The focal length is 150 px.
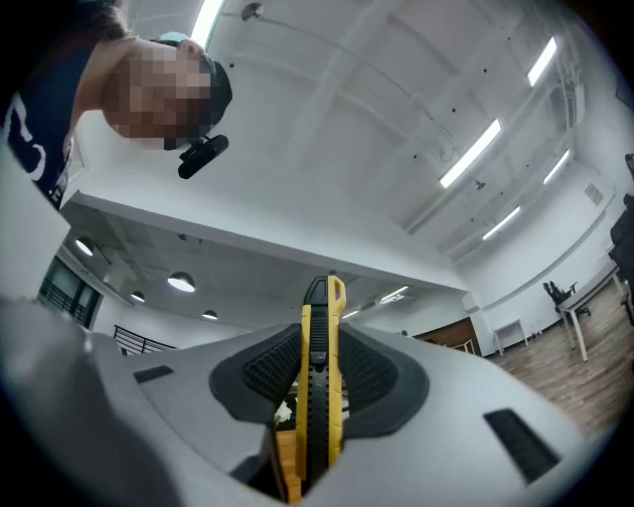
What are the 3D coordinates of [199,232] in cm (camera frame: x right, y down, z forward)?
(-114.4, -19.8, 127.3)

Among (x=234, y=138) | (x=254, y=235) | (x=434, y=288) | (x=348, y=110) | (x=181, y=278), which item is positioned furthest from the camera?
(x=434, y=288)

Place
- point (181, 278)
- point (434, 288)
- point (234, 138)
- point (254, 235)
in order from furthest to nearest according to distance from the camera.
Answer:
point (434, 288), point (181, 278), point (234, 138), point (254, 235)

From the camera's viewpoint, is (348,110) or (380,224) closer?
(348,110)

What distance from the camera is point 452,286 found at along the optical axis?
3006 mm

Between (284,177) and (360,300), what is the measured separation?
5985 mm

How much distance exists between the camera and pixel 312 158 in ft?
7.43

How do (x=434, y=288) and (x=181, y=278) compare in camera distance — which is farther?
(x=434, y=288)

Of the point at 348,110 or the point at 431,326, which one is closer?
the point at 348,110

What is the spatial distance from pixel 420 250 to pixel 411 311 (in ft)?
12.02

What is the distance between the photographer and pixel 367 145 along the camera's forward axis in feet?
6.81

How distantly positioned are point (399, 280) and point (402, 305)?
182.02 inches

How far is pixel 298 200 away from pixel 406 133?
6.773 ft

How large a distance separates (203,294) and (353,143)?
23.449ft

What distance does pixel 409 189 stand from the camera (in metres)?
2.63

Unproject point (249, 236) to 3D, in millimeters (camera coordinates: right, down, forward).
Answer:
(-647, -157, 1381)

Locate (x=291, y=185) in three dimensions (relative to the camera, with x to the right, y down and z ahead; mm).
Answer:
(-398, -1049, 2220)

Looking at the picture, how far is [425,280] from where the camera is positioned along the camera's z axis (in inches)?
96.25

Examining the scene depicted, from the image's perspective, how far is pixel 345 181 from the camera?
2592 mm

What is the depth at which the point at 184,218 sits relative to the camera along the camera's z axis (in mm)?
1171

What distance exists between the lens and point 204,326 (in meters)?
5.54

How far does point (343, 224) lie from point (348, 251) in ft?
1.71

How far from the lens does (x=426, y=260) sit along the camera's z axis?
3.00 meters
